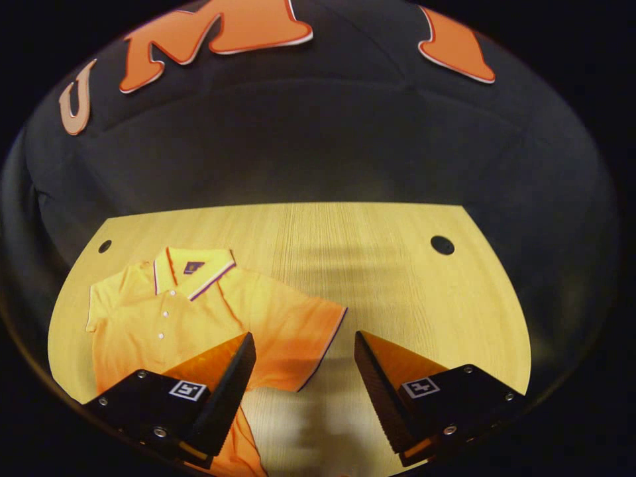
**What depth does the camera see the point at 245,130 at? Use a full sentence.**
The distance from the camera to the point at 245,130 is 322 mm.

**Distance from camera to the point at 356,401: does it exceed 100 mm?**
yes

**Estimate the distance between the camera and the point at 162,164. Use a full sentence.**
Judging by eye, the point at 162,164 is 351 mm from the camera.

